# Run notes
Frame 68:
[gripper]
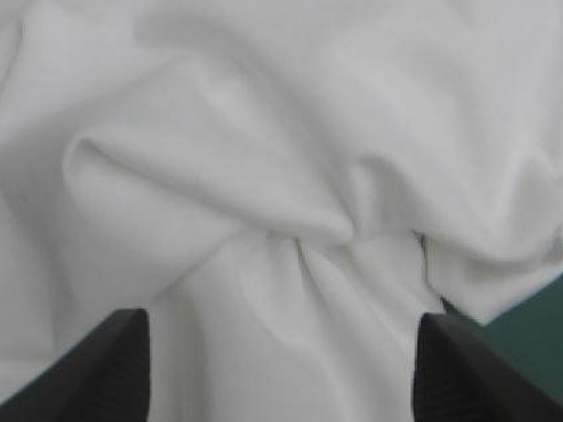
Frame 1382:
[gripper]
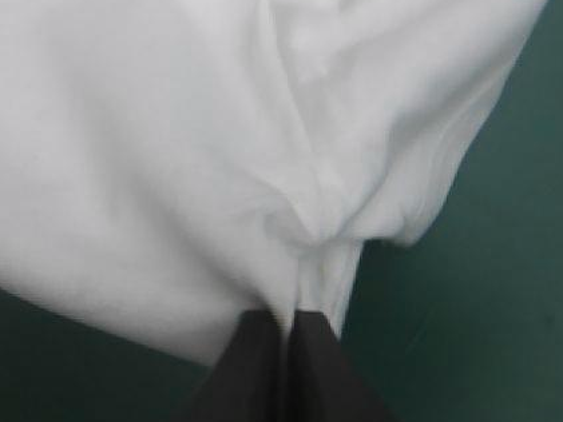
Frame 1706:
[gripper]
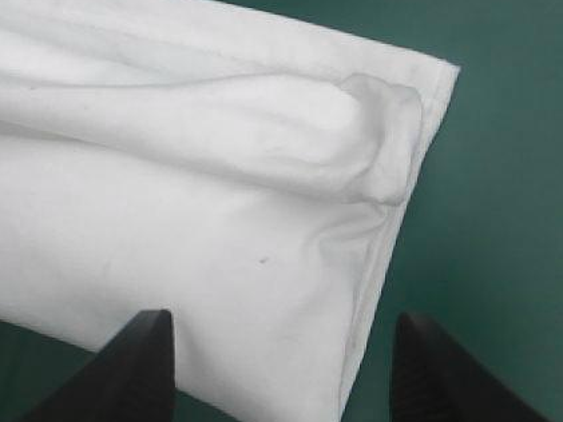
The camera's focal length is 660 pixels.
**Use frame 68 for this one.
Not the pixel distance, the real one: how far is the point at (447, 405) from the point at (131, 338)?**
51 mm.

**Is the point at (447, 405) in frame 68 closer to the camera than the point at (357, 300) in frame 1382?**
Yes.

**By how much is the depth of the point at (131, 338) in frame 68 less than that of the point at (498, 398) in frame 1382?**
101 mm.

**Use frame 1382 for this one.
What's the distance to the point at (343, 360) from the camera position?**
100 mm.

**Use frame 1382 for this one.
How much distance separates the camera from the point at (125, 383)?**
219 mm.

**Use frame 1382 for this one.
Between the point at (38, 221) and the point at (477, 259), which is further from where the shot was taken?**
The point at (477, 259).

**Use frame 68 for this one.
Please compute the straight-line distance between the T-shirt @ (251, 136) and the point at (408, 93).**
53 mm.

